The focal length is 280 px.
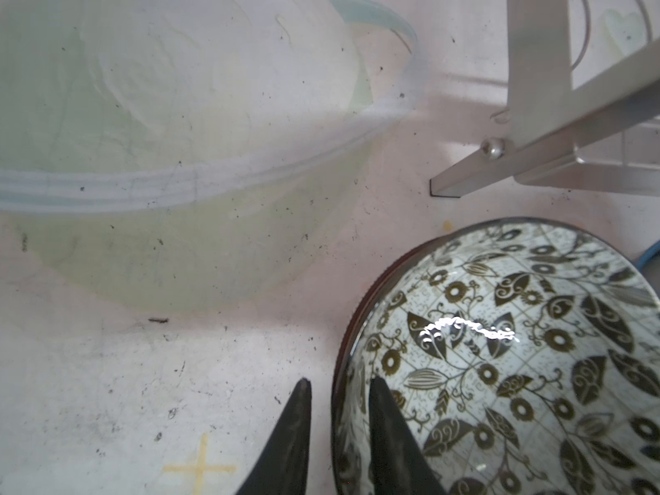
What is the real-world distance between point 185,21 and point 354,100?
0.099 metres

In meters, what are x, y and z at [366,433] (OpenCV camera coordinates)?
(0.013, 0.059, 0.097)

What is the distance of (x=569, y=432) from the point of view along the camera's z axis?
10.8cm

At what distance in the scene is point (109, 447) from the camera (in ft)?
0.461

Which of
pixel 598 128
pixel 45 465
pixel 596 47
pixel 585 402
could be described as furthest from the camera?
pixel 596 47

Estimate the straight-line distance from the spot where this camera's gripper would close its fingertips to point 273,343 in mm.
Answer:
64

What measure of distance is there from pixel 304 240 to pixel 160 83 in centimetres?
10.8

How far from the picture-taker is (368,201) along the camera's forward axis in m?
0.160

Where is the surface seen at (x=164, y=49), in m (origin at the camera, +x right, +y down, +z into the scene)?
(-0.088, -0.099, 0.150)

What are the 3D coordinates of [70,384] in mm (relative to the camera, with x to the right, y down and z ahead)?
(-123, 61, 140)

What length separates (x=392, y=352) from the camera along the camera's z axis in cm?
12.5

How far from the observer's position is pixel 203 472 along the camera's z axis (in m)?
0.145

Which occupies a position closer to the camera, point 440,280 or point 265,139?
point 440,280

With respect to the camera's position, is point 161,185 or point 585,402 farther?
point 161,185

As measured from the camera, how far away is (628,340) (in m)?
0.094

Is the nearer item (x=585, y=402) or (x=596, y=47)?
(x=585, y=402)

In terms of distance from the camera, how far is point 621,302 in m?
0.091

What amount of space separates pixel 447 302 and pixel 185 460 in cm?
14.7

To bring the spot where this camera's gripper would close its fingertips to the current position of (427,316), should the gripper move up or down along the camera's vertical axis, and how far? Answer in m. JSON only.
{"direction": "up", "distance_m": 0.018}

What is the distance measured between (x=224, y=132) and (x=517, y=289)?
0.528 feet

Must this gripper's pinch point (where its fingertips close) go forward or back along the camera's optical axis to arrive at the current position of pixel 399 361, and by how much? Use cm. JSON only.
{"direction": "forward", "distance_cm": 3.1}

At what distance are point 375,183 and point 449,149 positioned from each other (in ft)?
0.171

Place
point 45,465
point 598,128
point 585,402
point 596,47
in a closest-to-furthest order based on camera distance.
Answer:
point 598,128
point 585,402
point 45,465
point 596,47

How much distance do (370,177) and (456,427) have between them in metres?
0.125

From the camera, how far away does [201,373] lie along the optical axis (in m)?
0.146

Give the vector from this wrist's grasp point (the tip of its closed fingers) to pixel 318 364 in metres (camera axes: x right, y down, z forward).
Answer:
(-0.009, 0.011, 0.057)

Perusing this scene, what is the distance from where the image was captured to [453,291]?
0.408ft
